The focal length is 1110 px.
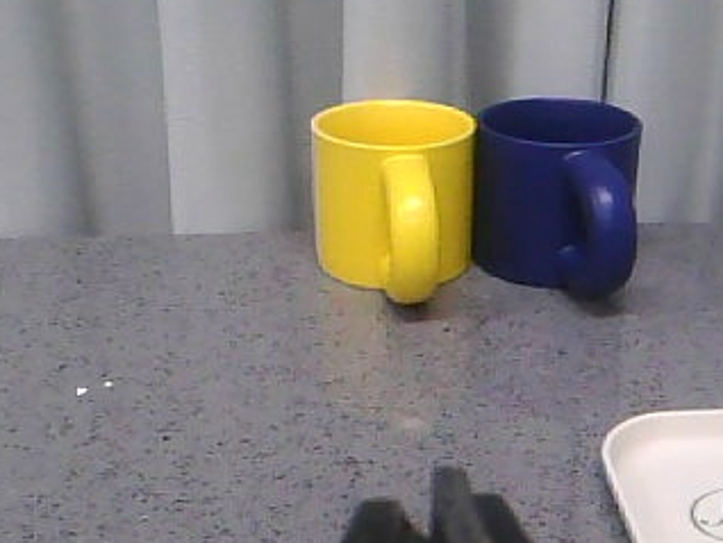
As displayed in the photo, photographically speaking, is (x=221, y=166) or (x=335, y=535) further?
(x=221, y=166)

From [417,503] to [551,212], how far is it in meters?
0.211

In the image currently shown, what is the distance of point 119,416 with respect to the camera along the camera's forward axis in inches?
19.25

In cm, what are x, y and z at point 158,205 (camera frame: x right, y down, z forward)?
(-12.6, -4.1, 70.2)

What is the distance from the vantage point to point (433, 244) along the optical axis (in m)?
0.548

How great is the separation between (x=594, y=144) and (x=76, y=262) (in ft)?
0.977

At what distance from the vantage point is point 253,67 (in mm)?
651

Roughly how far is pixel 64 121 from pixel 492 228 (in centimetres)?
26.3

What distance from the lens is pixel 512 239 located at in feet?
1.964

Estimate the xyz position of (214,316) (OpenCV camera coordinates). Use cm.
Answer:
(-7.5, 2.4, 57.8)

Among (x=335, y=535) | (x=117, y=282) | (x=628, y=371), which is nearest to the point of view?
(x=335, y=535)

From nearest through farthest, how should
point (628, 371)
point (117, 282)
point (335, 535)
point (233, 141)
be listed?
1. point (335, 535)
2. point (628, 371)
3. point (117, 282)
4. point (233, 141)

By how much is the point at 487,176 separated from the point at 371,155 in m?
0.069

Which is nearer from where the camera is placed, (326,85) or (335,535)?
(335,535)

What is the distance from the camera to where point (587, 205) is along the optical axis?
1.799 feet

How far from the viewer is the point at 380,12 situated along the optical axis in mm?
631

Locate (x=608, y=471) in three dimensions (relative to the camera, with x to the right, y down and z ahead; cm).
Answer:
(9.4, 7.7, 42.0)

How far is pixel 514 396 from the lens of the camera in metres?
0.497

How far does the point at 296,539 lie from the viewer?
0.405 meters

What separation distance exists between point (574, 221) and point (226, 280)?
7.57 inches

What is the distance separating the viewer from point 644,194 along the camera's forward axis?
672mm

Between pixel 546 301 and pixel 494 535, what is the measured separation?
1.605 ft
